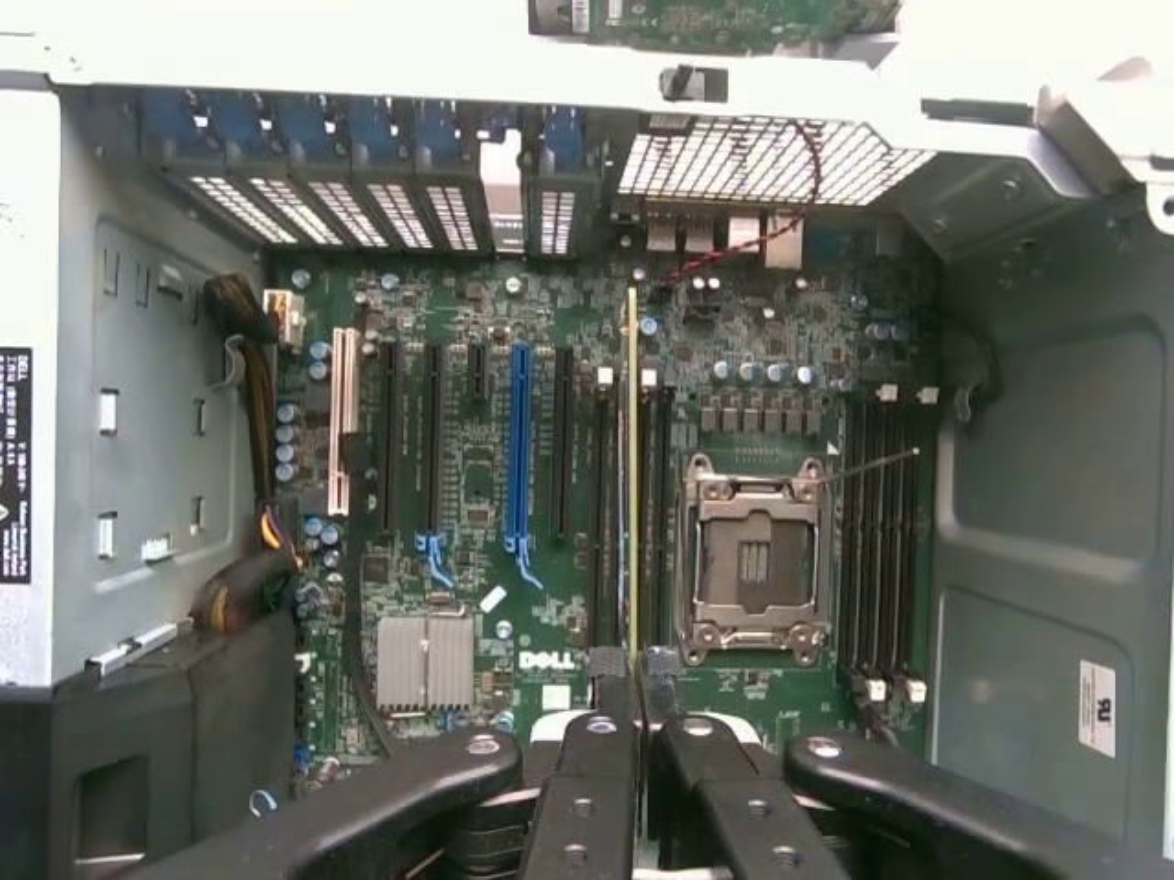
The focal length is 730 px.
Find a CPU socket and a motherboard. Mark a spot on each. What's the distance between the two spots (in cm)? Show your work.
CPU socket: at (756, 532), depth ≈ 35.3 cm
Motherboard: at (523, 495), depth ≈ 34.3 cm
Gap across the image ≈ 11.4 cm
Depth gap = 35.3 − 34.3 = 1.0 cm
Straight-line distance = √(gap across the image² + depth gap²) = √(11.4² + 1.0²) = 11.4 cm
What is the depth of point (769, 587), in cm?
35.4
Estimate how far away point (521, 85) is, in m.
0.197
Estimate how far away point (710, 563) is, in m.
0.352
